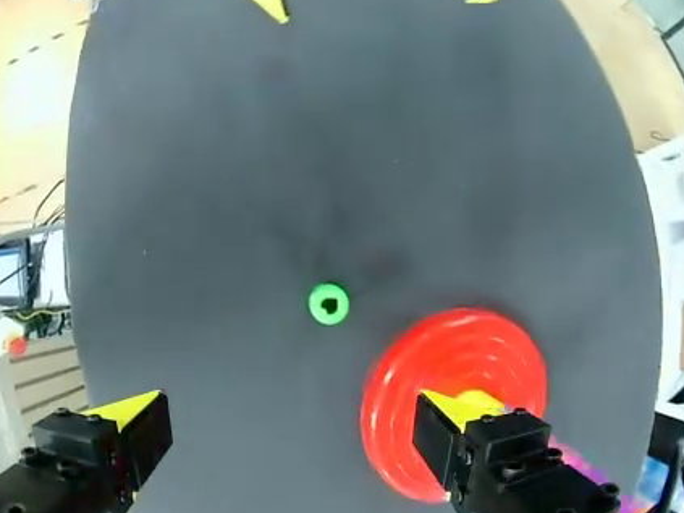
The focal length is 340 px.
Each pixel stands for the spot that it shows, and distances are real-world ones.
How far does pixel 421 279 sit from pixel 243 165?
171 millimetres

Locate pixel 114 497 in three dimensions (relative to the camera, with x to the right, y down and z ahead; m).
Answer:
(-0.051, 0.055, 0.050)

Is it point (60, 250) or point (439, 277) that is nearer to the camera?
point (439, 277)

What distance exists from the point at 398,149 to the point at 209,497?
352mm

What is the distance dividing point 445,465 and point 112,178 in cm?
32.4

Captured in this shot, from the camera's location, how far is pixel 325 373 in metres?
0.26

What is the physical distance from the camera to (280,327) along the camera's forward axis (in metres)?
0.26

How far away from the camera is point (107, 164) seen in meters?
0.26

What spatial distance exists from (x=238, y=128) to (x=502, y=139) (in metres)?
0.24

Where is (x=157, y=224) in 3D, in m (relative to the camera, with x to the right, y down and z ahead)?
(-0.153, -0.029, 0.256)

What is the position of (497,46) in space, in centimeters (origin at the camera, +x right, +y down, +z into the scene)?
(18.1, -23.8, 30.5)

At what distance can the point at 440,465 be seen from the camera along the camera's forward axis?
0.262 feet

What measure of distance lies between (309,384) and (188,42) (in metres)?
0.35

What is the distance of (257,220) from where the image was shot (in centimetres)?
26.3

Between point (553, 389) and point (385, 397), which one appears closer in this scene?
point (385, 397)

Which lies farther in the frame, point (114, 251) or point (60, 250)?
point (60, 250)

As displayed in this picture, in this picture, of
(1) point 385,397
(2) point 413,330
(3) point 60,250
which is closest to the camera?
(1) point 385,397

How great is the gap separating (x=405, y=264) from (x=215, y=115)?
20.6cm

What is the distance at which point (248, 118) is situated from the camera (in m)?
0.27

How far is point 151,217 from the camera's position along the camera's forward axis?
0.26m

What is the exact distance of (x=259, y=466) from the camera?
0.797 ft

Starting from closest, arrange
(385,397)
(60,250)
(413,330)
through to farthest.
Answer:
(385,397) < (413,330) < (60,250)

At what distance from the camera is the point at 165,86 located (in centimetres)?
26.8
